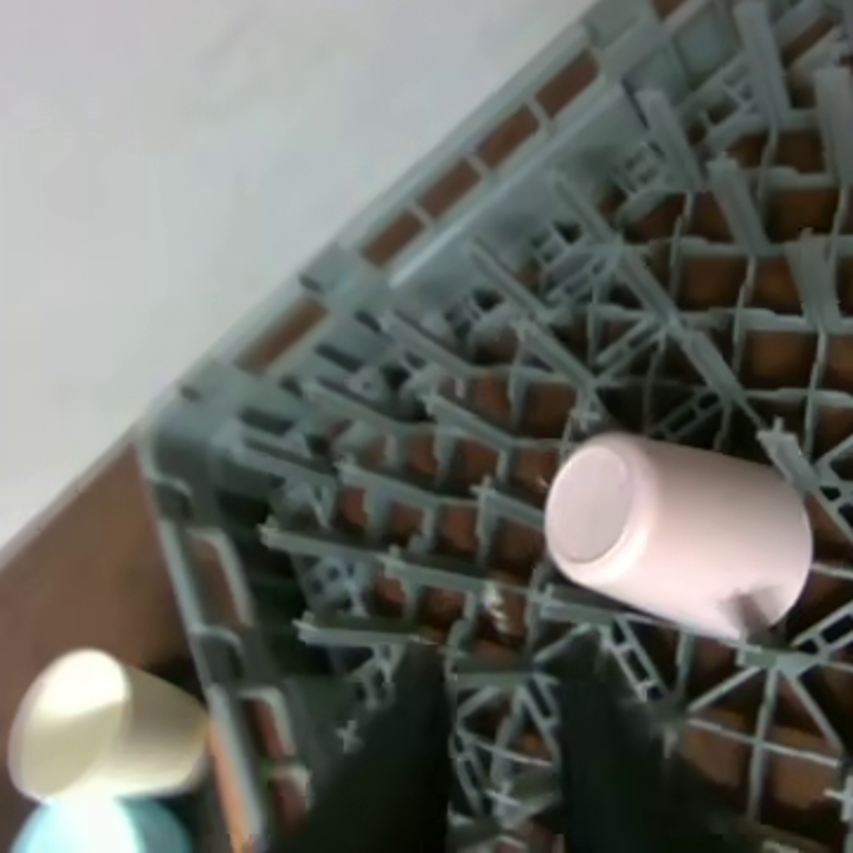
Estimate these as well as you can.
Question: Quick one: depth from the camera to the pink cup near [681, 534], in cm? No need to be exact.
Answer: 27

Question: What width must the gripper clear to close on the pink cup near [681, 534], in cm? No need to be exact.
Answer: 6

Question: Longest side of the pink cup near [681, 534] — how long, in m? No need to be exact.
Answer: 0.10

